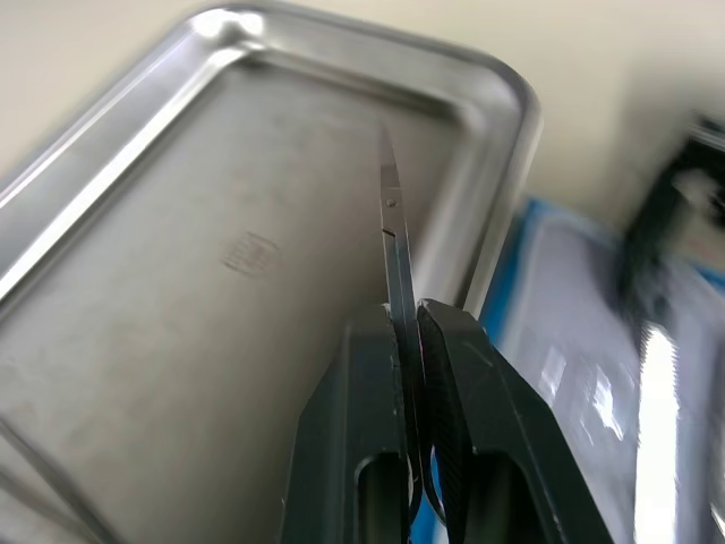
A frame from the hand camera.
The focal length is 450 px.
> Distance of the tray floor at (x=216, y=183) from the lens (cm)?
Close to 22.3 centimetres.
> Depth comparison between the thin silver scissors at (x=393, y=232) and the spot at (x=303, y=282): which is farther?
I think the spot at (x=303, y=282).
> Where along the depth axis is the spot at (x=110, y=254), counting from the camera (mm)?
203 millimetres from the camera.
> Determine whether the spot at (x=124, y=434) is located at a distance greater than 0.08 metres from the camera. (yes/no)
yes
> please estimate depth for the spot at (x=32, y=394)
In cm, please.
That's 17.1 centimetres.
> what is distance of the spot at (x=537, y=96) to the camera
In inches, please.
9.5 inches, roughly.
